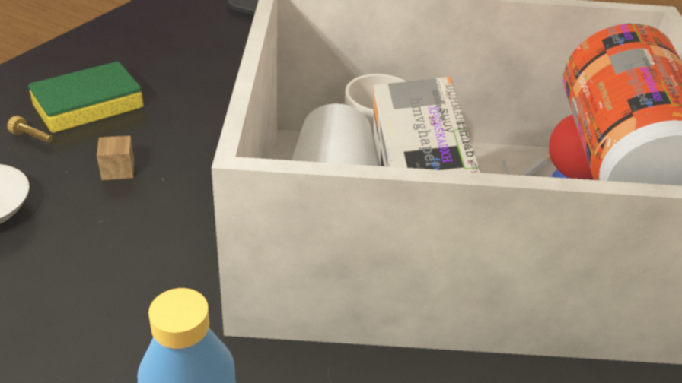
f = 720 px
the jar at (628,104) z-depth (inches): 19.9
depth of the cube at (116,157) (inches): 27.8
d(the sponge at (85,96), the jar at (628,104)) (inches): 21.9
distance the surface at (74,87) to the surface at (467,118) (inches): 17.0
